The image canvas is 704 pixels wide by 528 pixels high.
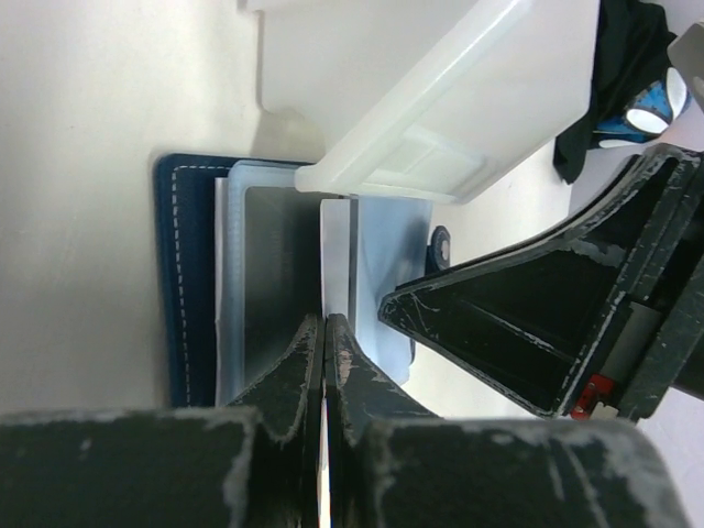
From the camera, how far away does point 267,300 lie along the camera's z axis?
145mm

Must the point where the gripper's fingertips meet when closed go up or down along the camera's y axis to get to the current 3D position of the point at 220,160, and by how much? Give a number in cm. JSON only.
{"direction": "up", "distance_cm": 4.8}

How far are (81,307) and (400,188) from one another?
4.04 inches

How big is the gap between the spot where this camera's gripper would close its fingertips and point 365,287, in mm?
48

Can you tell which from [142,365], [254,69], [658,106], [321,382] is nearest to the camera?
[321,382]

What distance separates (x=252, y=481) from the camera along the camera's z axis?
0.114ft

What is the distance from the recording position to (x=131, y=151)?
10.9cm

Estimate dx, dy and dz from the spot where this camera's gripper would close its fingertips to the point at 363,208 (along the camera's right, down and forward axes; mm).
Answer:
(13, -40, 33)

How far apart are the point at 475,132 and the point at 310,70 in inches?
2.29

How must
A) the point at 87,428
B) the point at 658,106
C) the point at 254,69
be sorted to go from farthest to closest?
the point at 658,106 > the point at 254,69 > the point at 87,428

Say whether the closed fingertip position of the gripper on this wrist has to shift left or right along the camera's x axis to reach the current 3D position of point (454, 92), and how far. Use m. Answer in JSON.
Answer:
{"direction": "right", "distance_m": 0.035}

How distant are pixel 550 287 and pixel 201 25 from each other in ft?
0.46

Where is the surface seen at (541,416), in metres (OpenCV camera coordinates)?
(0.068, 0.055, 0.174)

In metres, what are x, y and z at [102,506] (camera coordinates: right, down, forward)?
(-0.016, 0.015, 0.029)

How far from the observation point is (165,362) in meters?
0.12

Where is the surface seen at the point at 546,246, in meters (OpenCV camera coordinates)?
(0.069, -0.006, 0.172)

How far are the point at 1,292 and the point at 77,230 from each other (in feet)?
0.06

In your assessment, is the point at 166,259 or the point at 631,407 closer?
the point at 166,259

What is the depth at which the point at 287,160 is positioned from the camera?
6.15 inches

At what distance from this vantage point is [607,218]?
6.36 inches

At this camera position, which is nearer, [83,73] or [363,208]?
[83,73]

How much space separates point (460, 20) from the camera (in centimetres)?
10.9

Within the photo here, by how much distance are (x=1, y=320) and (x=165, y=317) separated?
38mm

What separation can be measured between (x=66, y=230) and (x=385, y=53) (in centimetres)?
8.7

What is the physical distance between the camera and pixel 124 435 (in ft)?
0.10

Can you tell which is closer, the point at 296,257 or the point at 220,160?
the point at 220,160

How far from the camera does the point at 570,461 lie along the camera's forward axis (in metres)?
0.03
